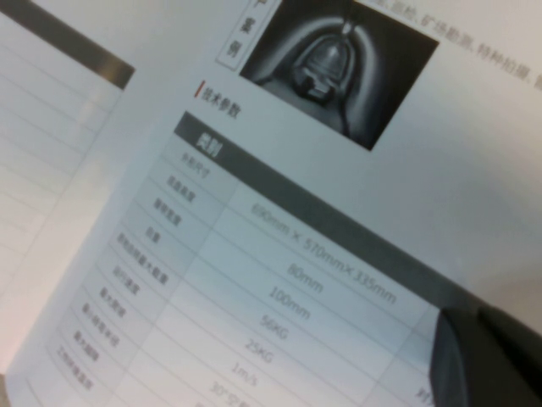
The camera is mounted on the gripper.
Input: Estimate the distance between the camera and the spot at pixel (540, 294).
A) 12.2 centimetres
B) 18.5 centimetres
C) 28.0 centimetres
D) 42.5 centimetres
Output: A
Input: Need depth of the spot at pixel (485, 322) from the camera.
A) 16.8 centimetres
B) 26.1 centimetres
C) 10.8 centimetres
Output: C
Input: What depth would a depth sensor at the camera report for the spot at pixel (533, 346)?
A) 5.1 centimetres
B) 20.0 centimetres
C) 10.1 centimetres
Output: C
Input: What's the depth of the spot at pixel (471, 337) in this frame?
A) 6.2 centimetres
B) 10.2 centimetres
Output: B
